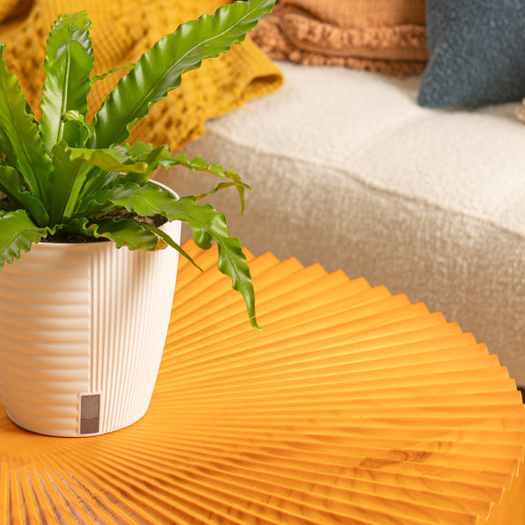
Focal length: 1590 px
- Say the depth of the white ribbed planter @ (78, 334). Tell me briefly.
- About 116.2 centimetres.
